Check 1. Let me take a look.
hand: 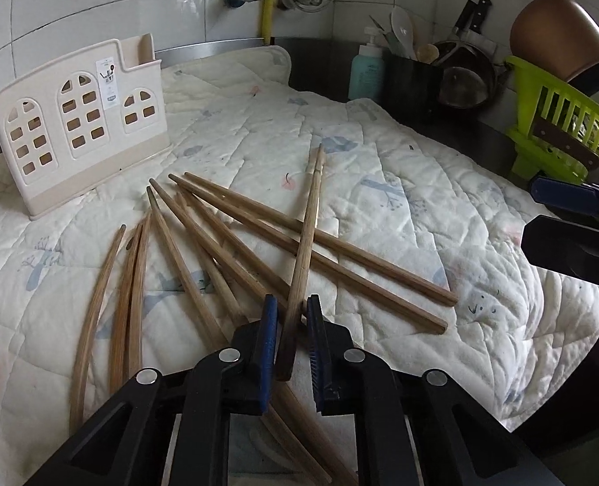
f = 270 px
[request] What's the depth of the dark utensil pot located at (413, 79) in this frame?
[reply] 0.376 m.
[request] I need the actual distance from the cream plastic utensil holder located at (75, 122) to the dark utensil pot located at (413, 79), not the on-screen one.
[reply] 0.491 m.
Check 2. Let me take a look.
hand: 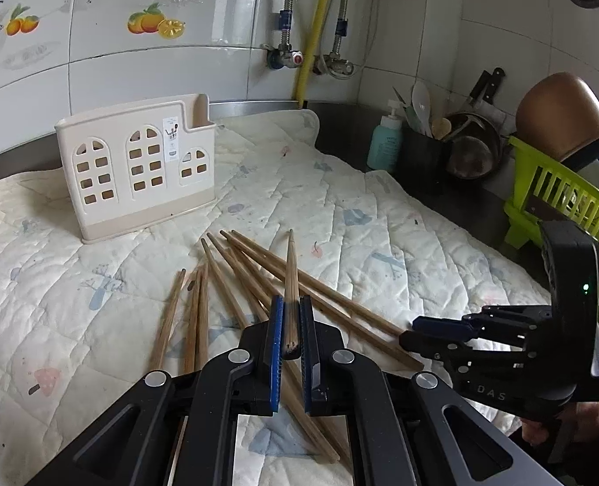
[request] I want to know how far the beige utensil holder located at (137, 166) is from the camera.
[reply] 0.247 m.
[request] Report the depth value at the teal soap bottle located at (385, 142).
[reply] 0.523 m.
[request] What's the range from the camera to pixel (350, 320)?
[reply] 0.216 m.
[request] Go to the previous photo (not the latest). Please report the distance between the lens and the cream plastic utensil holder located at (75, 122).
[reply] 0.168 m.
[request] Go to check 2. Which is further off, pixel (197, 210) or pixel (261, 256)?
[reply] Pixel (197, 210).
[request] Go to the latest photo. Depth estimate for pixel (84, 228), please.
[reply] 0.237 m.
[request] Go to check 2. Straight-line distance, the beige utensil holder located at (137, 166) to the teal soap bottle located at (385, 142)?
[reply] 0.470 m.
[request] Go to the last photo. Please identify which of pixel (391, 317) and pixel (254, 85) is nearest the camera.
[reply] Pixel (391, 317).
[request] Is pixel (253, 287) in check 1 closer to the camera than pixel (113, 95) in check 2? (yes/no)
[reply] Yes.
